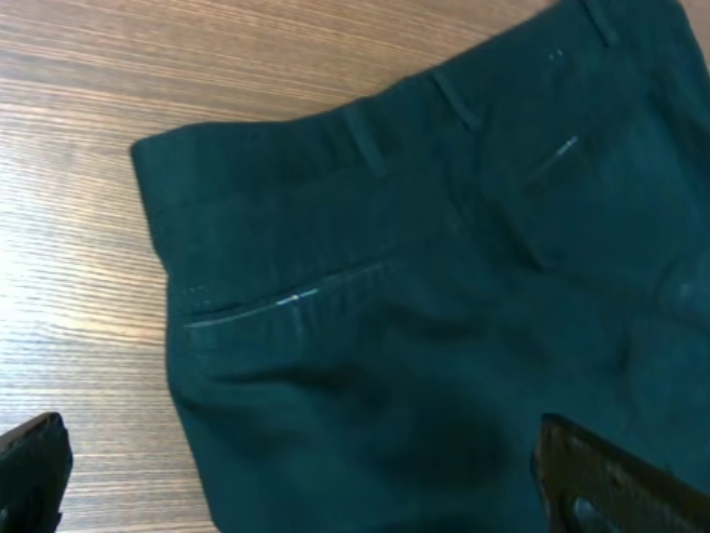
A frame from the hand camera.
the garment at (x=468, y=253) depth value	0.31 m
the garment L-R distance from jaws	right by 0.11 m
